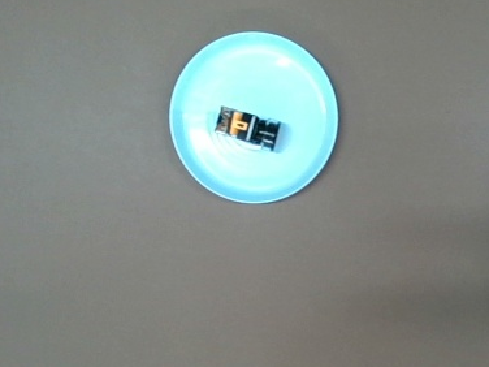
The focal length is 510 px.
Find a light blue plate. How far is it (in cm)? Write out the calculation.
Pixel: (259, 74)
Opposite edges: (253, 33), (253, 202)
Apparent size = 202 - 33 = 169 px
Real size ≈ 18.4 cm
Depth = focal length * real size / apparent size = 510 * 18.4 / 169 = 55.5 cm
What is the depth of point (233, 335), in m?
0.609
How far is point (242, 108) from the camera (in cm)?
56.7
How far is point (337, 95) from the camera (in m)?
0.570
